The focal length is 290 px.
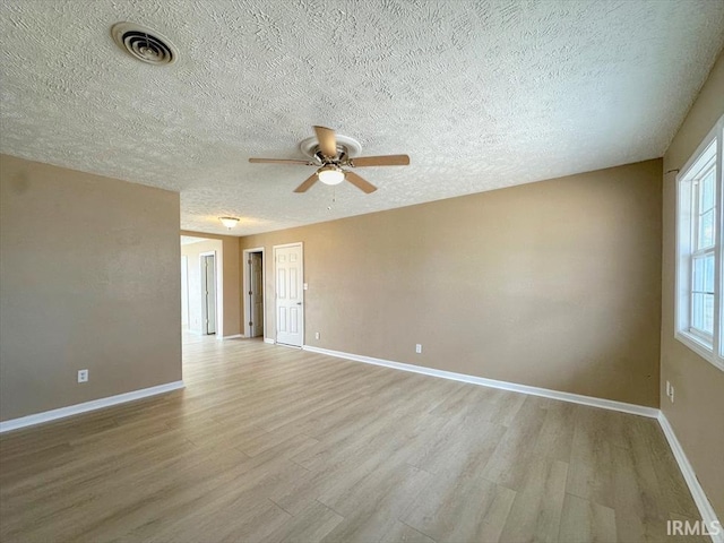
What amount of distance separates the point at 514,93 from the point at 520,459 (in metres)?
2.54

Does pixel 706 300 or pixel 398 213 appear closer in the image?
pixel 706 300

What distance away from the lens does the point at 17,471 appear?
6.80ft

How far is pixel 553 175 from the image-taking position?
3268 mm

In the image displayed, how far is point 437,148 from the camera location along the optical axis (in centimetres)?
253

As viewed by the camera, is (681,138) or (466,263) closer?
(681,138)

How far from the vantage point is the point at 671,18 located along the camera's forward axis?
4.20 feet

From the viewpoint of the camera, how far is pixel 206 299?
762cm

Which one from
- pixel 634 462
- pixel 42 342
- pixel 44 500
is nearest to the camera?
pixel 44 500

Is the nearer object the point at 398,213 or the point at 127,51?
the point at 127,51

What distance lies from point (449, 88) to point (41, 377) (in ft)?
14.1

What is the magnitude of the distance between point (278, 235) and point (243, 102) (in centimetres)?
475

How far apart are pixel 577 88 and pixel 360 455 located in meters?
2.87

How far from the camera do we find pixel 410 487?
1922mm

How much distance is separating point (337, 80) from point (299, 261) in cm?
459

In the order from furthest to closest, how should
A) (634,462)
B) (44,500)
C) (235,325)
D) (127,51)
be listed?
(235,325) → (634,462) → (44,500) → (127,51)

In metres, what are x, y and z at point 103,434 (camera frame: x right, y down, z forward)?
(-2.27, 1.44, 2.58)

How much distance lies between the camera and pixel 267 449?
91.7 inches

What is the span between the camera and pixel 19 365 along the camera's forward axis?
2.71 m

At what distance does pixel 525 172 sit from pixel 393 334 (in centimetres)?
283

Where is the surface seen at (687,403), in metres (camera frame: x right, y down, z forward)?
(2.28, 0.92, 2.05)

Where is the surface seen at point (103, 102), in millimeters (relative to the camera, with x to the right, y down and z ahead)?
(-1621, -1061, 1838)

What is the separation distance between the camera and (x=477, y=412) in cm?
300
